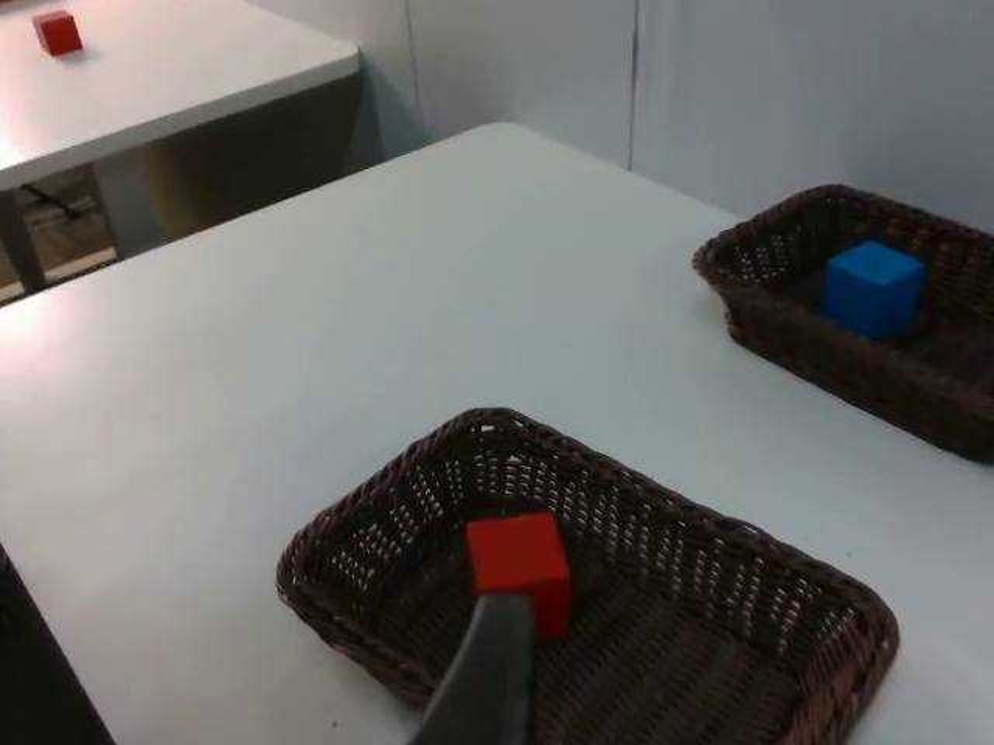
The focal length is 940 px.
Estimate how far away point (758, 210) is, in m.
0.903
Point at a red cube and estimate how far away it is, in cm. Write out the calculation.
Position in the image: (56, 30)
Endpoints: (39, 38), (77, 27)
Apparent span = √((77 - 39)² + (38 - 27)²) = 40 px
True span ≈ 5.6 cm
Distance from the camera = focal length × true span / apparent span = 940 × 5.6 / 40 = 131.6 cm
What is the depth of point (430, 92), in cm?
123.5
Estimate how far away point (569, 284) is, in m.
0.843
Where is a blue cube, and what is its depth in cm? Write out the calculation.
Position in the image: (875, 283)
Endpoints: (828, 272), (916, 307)
Apparent span = √((916 - 828)² + (307 - 272)²) = 95 px
True span ≈ 7.1 cm
Distance from the camera = focal length × true span / apparent span = 940 × 7.1 / 95 = 70.3 cm
